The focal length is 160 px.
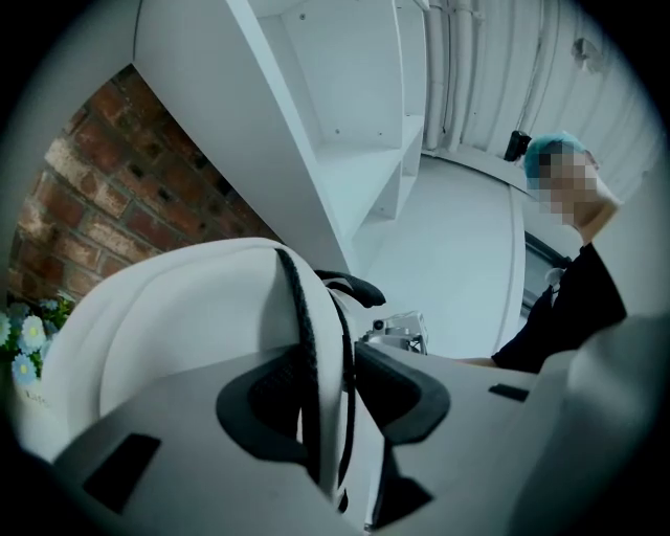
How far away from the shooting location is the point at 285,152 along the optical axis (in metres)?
0.13

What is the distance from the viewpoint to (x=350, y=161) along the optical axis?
347 millimetres

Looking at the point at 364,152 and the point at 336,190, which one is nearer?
the point at 336,190

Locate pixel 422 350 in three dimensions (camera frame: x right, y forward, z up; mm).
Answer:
(132, 209, -127)

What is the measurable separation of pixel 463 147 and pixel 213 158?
1774 mm

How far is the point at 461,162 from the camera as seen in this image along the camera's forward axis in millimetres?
1008

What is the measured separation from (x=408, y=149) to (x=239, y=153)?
2.280 feet

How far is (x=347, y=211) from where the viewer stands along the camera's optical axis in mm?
286

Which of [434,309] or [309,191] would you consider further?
[434,309]

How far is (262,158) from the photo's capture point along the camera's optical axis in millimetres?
151

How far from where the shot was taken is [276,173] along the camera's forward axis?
0.542 feet

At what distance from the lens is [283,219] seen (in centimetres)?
30.3

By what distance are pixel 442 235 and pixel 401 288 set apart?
1.437 feet

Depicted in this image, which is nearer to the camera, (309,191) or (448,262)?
(309,191)

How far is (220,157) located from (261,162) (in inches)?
4.52

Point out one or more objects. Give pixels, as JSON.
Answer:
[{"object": "black-edged strap", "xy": [307, 344]}, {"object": "brick wall", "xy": [94, 208]}]

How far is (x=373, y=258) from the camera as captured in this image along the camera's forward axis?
556 millimetres

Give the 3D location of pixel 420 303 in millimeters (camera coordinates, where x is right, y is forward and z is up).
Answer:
(433, 748, -184)
